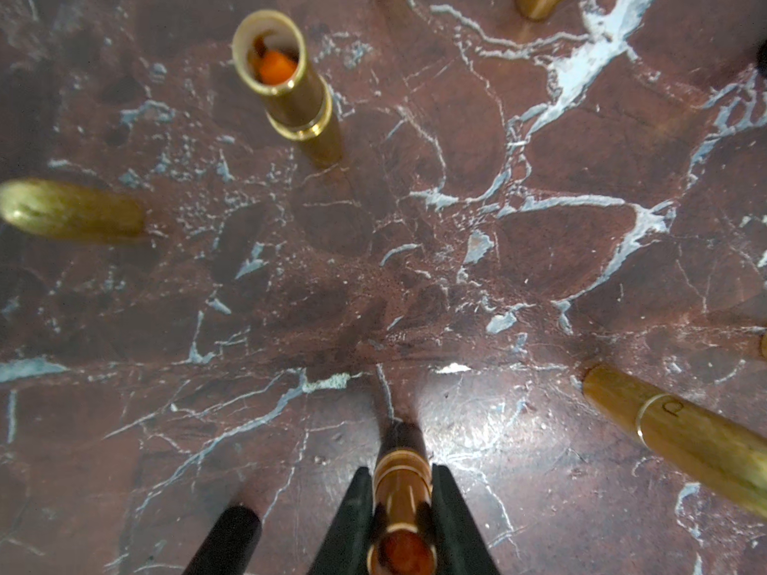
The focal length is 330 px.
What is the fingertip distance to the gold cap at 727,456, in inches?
3.4
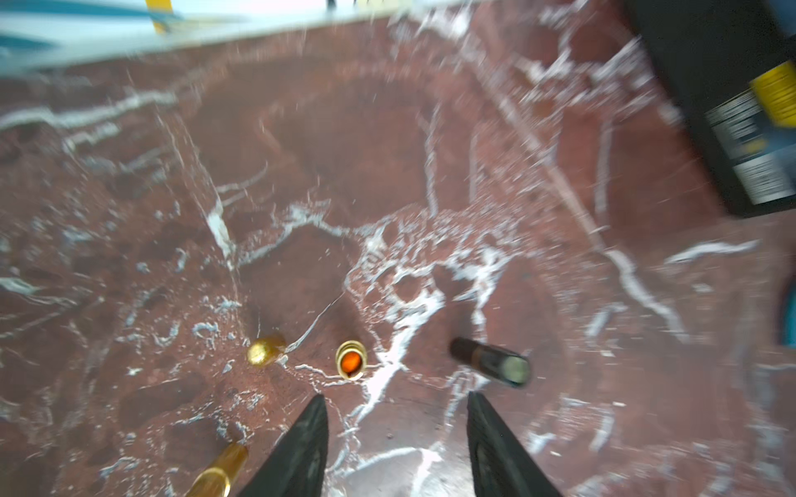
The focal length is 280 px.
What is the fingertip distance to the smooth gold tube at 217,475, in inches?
5.5
